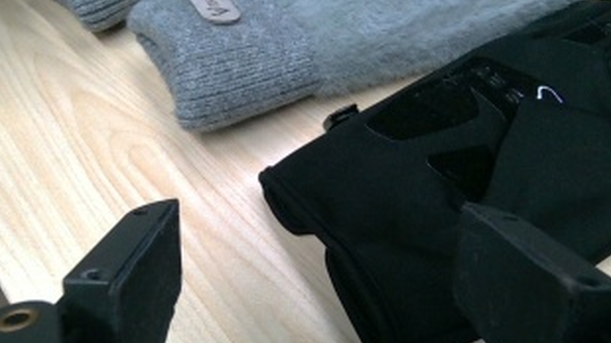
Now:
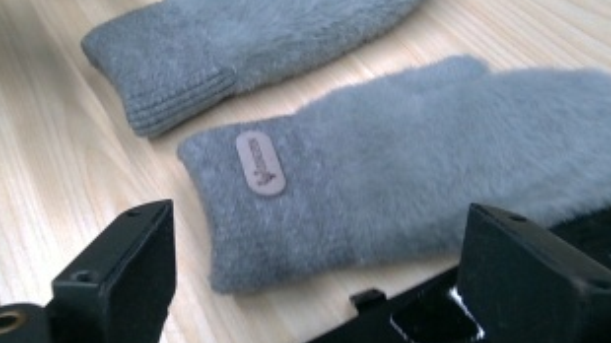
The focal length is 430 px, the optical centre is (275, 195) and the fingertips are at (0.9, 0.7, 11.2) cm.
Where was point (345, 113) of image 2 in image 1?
out of view
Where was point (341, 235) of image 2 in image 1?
[304, 53]
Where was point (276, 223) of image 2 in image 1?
[236, 41]
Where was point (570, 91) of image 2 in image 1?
out of view
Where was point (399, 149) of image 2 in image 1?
out of view
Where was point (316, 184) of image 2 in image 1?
[271, 17]
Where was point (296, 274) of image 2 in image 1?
[262, 96]
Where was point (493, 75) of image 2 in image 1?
out of view
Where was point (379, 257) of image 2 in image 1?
[344, 70]
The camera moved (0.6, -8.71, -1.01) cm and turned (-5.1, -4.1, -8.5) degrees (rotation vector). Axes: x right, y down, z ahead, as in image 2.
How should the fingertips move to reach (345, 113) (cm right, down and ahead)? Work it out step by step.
In image 1: out of view, so can't triangulate
Depth by eye ≈ 20.3 cm
Right of the camera = (x − centre x) × depth ÷ focal length = (345 − 275) × 20.3 ÷ 430 = 3.3 cm
Down from the camera = (y − centre y) × depth ÷ focal length = (113 − 195) × 20.3 ÷ 430 = -3.9 cm
Offset = (right, down, depth) − fingertips = (3.3, -3.9, 20.3) − (0.9, 0.7, 11.2) = (2.4, -4.6, 9.1) cm
Would closing now pinch that exact spot? no
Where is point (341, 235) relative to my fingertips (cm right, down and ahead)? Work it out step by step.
In image 1: (304, 53)
Lens distortion: small
Corrected for the turn = (304, 53) rotated by (5.1, 4.1, 8.5) degrees = (361, 16)
Disparity in y = 16 − 235 = -219 px
Pixels from centre = 16 − 195 = -179 px
Depth = (focal length × move down − pixels from centre × move ahead) ÷ disparity = (430 × (-8.71) − (-179) × (-1.01)) ÷ (-219) = (-3745.3 − 180.79) ÷ (-219) = -3926.09 ÷ (-219) = 17.9 cm
Right of the camera = (x − centre x) × depth ÷ focal length = (341 − 275) × 17.9 ÷ 430 = 2.7 cm
Down from the camera = (y − centre y) × depth ÷ focal length = (235 − 195) × 17.9 ÷ 430 = 1.7 cm
Offset = (right, down, depth) − fingertips = (2.7, 1.7, 17.9) − (0.9, 0.7, 11.2) = (1.8, 1.0, 6.7) cm
Would closing now pinch that exact spot? no
